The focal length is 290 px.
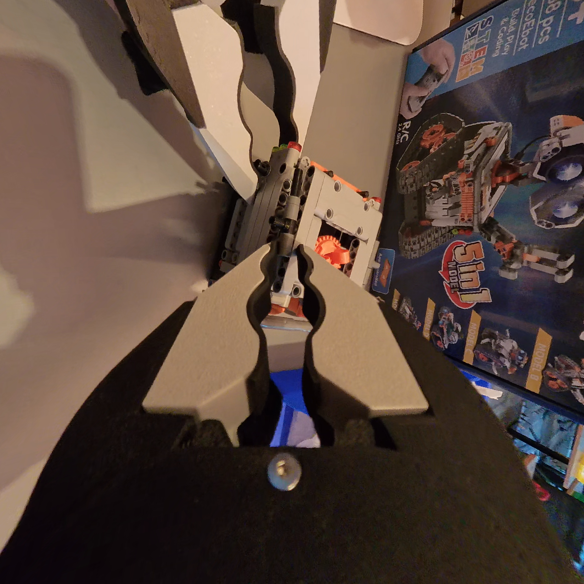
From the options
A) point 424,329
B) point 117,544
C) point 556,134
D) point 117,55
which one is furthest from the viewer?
point 424,329

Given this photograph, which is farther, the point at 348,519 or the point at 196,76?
the point at 196,76

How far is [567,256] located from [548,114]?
0.107 metres

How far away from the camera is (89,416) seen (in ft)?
0.204

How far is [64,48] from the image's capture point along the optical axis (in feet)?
0.532

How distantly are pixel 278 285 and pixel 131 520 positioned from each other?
119 mm

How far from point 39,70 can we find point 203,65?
0.132 metres

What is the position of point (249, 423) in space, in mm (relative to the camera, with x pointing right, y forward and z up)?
(-38, 261, -115)

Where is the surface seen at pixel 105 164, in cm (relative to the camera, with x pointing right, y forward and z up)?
(-12.8, 18.8, 8.8)

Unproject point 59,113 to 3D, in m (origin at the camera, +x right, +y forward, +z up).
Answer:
(-0.145, 0.169, 0.112)

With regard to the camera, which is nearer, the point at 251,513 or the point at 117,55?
the point at 251,513

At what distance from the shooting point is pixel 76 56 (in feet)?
0.545

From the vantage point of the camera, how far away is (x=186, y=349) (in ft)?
0.255

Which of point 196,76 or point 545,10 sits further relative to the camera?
point 545,10

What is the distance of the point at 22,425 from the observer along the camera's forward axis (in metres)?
0.200

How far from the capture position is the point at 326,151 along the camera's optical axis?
0.921 feet

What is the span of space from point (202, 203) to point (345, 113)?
0.584 feet

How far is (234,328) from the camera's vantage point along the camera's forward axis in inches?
3.30

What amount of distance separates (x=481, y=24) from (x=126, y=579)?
394 millimetres

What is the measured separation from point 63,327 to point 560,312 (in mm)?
350

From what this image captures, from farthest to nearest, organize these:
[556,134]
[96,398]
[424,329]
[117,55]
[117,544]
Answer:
[424,329]
[556,134]
[117,55]
[96,398]
[117,544]

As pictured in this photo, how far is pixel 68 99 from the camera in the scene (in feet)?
0.556

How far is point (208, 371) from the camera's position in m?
0.072
